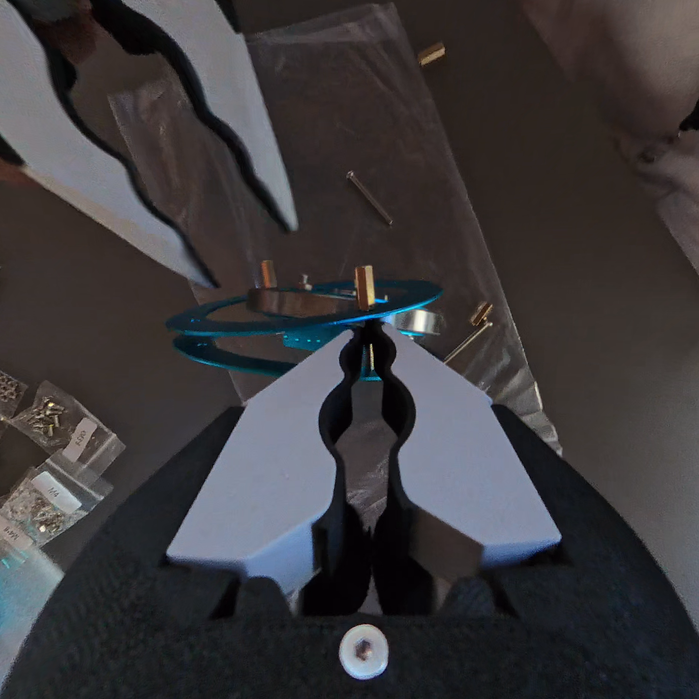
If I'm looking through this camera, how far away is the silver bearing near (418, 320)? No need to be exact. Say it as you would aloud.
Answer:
Sixteen centimetres.
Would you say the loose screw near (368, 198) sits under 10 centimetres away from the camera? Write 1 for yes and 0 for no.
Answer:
0
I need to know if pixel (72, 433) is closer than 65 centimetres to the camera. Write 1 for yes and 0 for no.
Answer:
1
